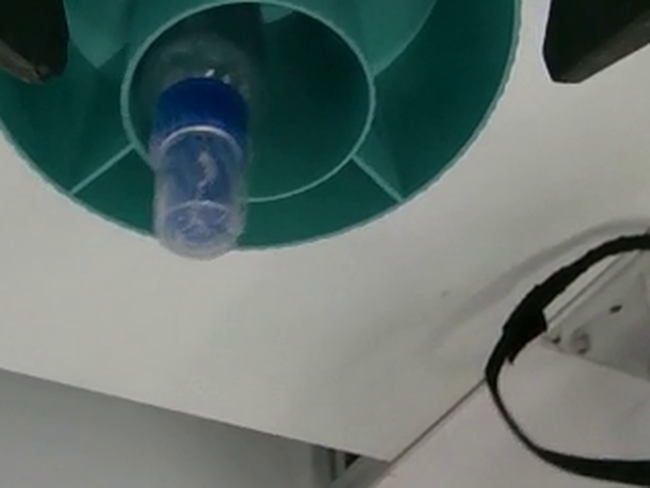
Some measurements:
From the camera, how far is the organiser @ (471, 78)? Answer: Approx. 24.1 cm
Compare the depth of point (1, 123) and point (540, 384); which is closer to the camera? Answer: Point (1, 123)
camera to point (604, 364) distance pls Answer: Approx. 48.4 cm
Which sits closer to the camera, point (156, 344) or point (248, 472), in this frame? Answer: Point (156, 344)
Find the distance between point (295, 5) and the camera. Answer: Approx. 18.0 cm
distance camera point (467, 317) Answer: Approx. 45.4 cm
